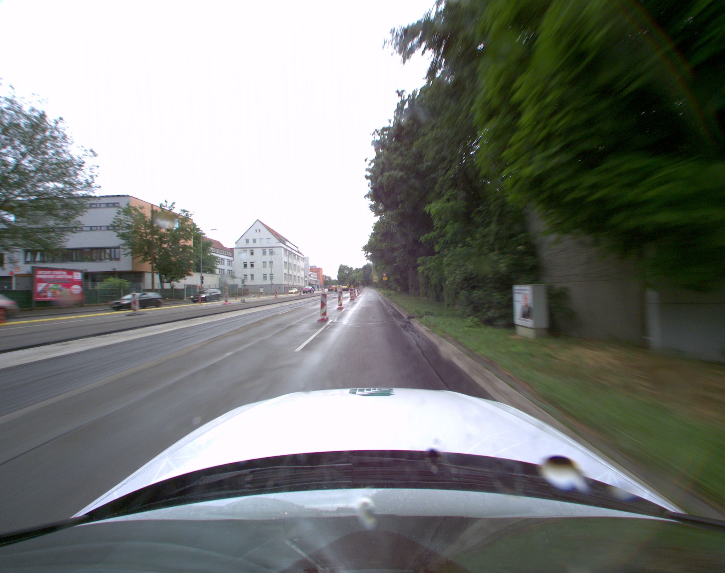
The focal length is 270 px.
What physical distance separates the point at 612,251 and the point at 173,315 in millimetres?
18041

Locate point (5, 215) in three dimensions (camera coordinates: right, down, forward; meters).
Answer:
(-25.71, -4.87, 19.26)

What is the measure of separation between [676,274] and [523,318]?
3562 mm

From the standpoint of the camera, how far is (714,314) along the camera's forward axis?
5.25 m

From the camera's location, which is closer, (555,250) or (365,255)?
(555,250)

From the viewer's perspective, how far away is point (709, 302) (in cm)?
528

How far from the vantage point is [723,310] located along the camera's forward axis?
204 inches

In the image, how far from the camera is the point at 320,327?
1019 cm

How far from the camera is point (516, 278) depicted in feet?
28.2

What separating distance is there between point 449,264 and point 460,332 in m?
3.53

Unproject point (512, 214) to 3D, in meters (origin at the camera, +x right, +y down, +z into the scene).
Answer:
(4.57, -2.18, 8.56)

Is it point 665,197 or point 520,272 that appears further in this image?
point 520,272

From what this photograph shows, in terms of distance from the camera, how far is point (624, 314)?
20.9 ft

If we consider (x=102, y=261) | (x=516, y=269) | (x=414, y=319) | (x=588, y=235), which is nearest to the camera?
(x=588, y=235)

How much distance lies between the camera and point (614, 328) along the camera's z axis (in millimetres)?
6509

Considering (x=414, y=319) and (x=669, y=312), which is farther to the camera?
(x=414, y=319)

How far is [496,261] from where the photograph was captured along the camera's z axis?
8.35m

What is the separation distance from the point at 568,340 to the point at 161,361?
9.17m

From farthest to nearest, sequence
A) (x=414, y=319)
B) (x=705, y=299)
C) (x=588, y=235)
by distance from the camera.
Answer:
(x=414, y=319) > (x=705, y=299) > (x=588, y=235)

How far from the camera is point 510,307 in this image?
838cm

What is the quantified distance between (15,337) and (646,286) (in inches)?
611

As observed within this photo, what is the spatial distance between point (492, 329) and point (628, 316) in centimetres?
298

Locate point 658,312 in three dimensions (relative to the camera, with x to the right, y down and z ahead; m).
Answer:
(5.98, 0.55, 5.57)
